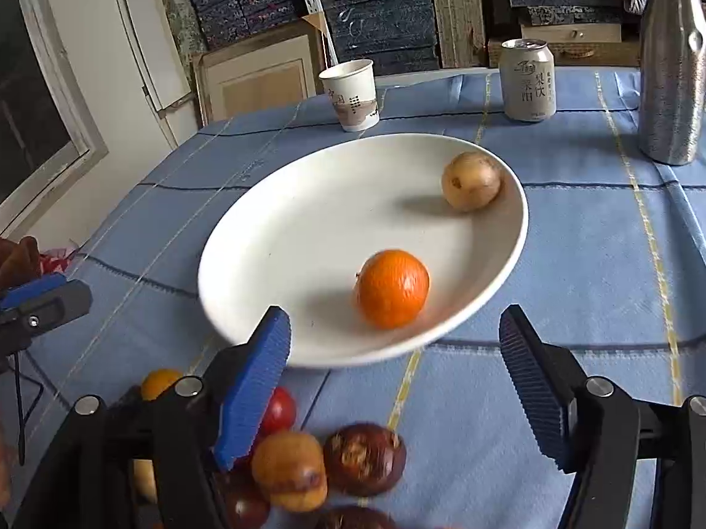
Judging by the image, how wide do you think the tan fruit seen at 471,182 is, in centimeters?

Roughly 5.1 centimeters.

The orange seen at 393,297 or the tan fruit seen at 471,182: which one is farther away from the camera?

The tan fruit.

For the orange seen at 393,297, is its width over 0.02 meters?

Yes.

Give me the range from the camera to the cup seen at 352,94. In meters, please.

Roughly 0.464 meters.

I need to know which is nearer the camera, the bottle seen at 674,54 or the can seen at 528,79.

The bottle.

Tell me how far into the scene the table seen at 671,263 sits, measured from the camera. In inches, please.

Roughly 8.5 inches.

